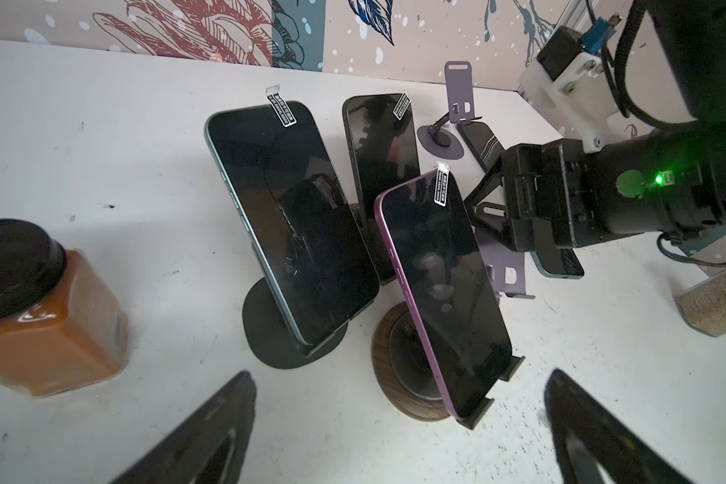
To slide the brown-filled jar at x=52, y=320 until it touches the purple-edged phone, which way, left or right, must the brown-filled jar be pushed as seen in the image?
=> right
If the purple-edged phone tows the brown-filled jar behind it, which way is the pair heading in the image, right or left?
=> right
